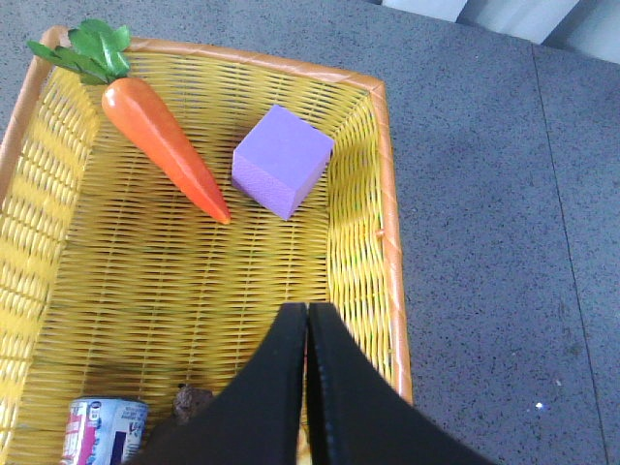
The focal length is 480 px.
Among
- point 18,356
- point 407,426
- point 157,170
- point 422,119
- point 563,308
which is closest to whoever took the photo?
point 407,426

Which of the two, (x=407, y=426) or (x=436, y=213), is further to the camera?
(x=436, y=213)

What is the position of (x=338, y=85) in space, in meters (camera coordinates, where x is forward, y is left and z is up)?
(0.428, -0.028, 0.121)

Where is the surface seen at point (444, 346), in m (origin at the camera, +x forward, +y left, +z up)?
(0.415, -0.119, -0.108)

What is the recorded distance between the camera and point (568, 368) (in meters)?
0.43

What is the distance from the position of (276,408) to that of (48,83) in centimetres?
37.0

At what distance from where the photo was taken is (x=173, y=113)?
42.0cm

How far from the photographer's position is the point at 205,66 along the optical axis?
40.4 centimetres

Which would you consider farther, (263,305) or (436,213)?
(436,213)

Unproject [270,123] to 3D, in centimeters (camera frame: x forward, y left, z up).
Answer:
(38.3, 2.9, 7.9)

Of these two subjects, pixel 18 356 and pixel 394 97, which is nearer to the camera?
pixel 18 356

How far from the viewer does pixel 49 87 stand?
14.17 inches

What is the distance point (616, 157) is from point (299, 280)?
0.41m

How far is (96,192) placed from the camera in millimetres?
390

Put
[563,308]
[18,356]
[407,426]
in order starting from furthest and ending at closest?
[563,308] → [18,356] → [407,426]

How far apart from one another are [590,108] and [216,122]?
0.45m

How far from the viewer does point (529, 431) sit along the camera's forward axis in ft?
1.32

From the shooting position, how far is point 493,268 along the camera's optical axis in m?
0.46

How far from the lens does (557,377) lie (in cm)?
42.7

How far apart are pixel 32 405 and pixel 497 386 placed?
0.36 metres

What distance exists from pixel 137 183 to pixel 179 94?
0.280 feet

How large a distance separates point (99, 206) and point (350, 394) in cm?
36.0

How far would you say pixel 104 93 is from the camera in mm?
368
